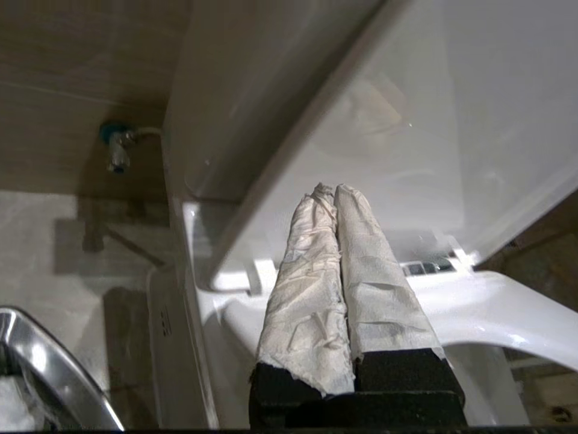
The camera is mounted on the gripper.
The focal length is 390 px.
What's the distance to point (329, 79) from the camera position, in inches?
around 9.6 inches

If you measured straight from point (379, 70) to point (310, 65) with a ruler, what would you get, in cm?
around 4.2 centimeters

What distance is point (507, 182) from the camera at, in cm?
around 40.2 centimeters

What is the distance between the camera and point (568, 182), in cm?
around 42.1 centimeters

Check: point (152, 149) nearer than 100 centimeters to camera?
yes

